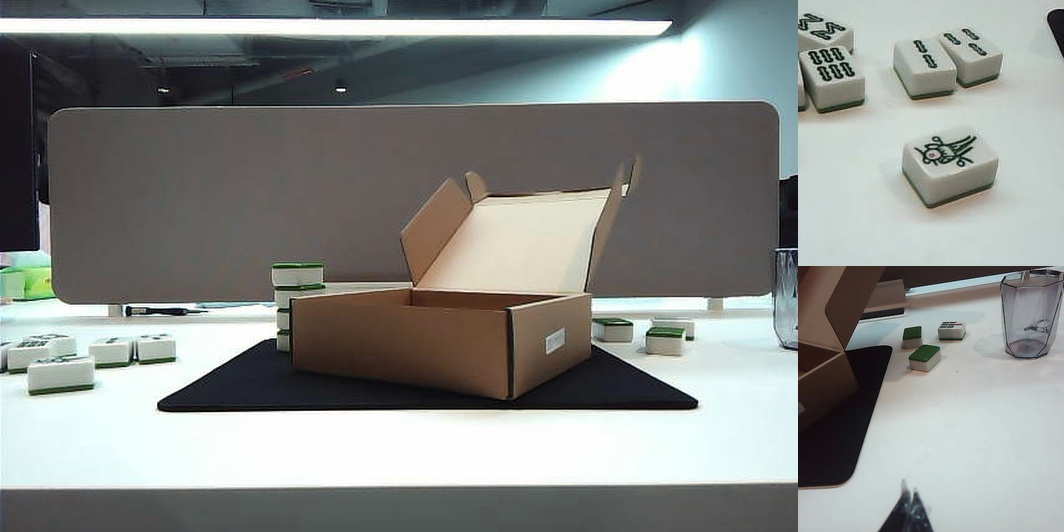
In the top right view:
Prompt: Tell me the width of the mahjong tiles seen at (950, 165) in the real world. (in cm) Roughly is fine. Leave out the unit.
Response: 5

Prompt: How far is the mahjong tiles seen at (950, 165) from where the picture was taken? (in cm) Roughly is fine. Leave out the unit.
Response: 26

